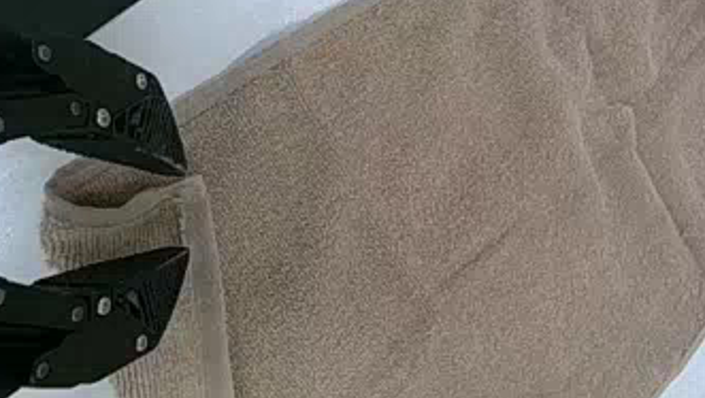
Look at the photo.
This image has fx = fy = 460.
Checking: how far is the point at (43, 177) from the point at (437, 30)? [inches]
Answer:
8.3 in.
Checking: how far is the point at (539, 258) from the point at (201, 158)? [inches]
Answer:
8.0 in.
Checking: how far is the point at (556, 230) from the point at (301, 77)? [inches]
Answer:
7.1 in.
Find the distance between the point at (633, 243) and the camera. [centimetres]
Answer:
31.3 cm.
